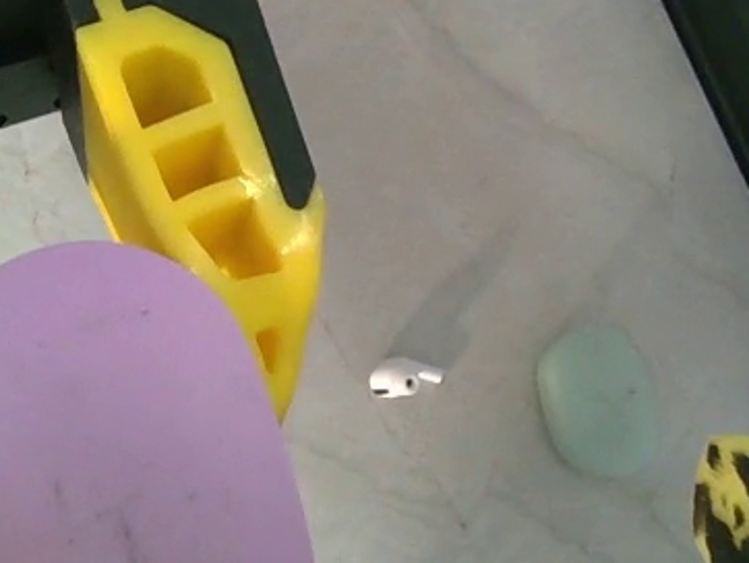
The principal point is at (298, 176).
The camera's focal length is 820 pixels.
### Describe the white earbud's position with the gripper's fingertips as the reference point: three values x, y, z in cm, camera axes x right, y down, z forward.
(4.5, 4.9, 24.3)

